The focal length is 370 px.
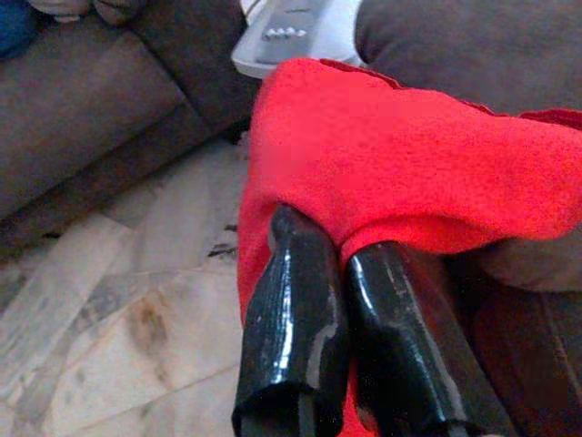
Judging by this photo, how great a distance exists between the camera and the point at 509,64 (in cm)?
19.9

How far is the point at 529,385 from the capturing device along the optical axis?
0.269 metres

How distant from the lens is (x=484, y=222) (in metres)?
0.079

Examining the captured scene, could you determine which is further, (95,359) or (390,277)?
(95,359)

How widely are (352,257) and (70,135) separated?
3.123 feet

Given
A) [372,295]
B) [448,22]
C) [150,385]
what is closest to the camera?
[372,295]

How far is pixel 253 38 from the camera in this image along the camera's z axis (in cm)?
62.7

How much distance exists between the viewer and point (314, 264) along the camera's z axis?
0.064 metres

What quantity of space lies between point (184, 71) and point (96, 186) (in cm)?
40.8

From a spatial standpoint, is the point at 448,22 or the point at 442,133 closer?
the point at 442,133

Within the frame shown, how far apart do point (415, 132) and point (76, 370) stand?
1083 millimetres

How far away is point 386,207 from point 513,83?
17.6cm

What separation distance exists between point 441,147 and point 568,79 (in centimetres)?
16.9

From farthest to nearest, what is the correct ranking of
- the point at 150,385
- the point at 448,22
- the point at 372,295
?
the point at 150,385
the point at 448,22
the point at 372,295

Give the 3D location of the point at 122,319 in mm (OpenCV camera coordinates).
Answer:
(-428, 265, 939)

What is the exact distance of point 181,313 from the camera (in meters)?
0.885

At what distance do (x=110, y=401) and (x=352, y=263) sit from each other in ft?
3.211

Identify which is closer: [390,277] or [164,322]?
[390,277]

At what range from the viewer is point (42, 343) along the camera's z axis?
99.7 centimetres

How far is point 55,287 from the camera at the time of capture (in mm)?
1080

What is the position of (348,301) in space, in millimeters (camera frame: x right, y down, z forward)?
(11, 15, 66)

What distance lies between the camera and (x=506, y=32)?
0.200 metres

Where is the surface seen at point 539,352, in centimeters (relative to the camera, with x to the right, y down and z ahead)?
(17.7, 9.7, 25.9)
